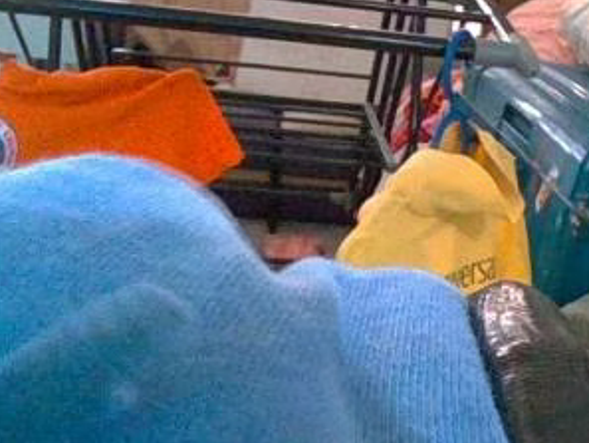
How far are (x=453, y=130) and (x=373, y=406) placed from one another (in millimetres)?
684

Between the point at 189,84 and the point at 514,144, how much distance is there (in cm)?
51.5

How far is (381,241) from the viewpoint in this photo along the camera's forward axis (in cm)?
66.7

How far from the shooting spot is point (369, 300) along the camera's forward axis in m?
0.08

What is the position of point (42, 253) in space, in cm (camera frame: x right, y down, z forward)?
(-2.0, 0.3, 6.6)

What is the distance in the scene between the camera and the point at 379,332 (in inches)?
2.91

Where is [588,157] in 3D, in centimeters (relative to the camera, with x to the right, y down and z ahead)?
(34.5, -7.5, 91.9)

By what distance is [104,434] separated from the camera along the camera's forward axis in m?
0.06

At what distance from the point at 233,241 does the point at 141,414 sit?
18mm

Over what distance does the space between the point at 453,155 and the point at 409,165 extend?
0.142 ft

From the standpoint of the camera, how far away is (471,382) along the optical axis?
0.226 feet

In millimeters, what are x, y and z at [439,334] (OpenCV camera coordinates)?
(14, 11, 74)

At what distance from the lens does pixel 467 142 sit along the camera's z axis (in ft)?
2.44

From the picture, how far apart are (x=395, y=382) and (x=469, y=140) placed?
2.300 ft

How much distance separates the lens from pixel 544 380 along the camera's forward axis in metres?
0.07

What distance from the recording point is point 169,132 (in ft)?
2.73

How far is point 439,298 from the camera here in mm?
80
